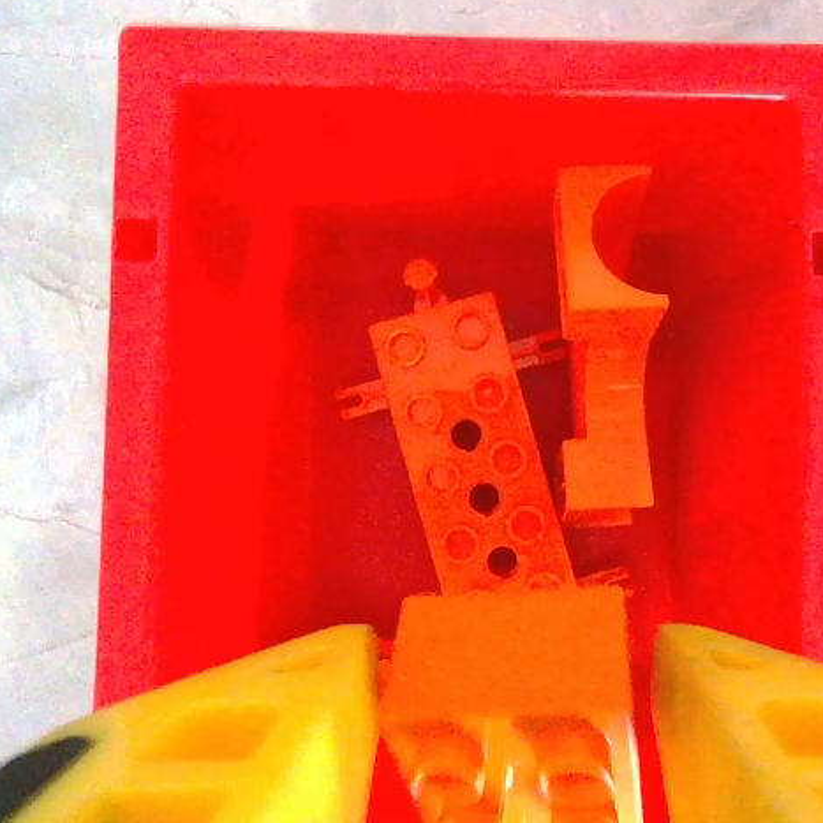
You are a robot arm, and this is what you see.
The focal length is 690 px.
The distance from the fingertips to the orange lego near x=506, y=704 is 1.0 cm.
